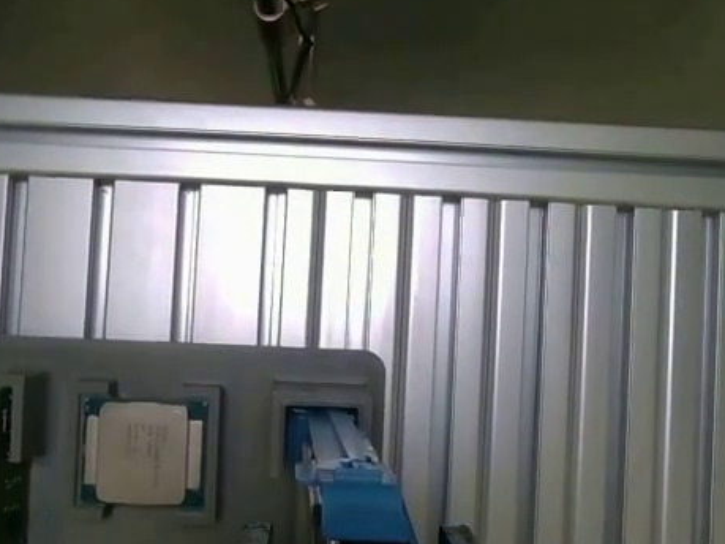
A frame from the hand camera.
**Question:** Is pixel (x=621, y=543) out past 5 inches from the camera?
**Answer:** yes

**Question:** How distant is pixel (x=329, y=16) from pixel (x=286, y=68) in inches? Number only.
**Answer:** 25.3

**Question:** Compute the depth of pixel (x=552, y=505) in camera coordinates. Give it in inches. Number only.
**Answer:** 11.1

